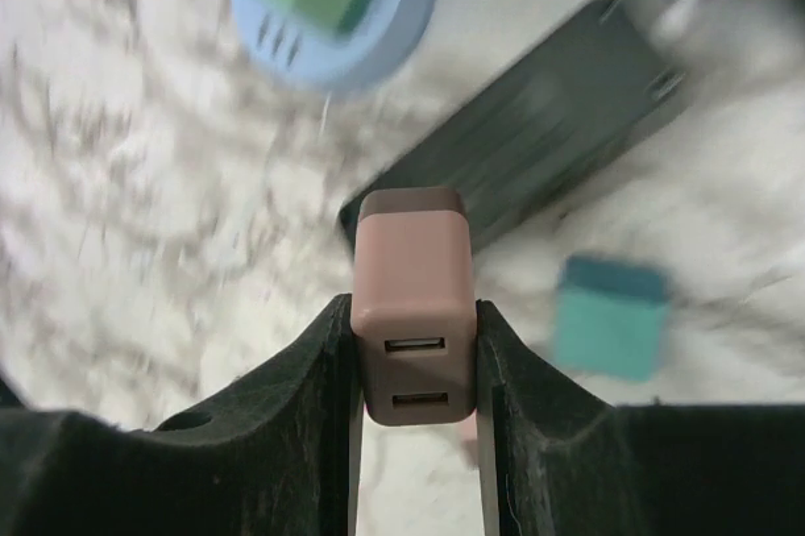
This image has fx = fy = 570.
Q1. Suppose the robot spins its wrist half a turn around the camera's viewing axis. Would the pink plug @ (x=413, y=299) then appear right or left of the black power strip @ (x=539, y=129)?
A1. Right.

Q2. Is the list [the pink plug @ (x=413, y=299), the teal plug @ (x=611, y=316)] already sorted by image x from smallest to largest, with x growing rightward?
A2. Yes.

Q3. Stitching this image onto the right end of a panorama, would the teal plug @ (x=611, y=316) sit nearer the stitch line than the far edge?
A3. No.

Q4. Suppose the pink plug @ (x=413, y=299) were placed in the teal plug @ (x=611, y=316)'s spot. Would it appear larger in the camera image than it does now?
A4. No.

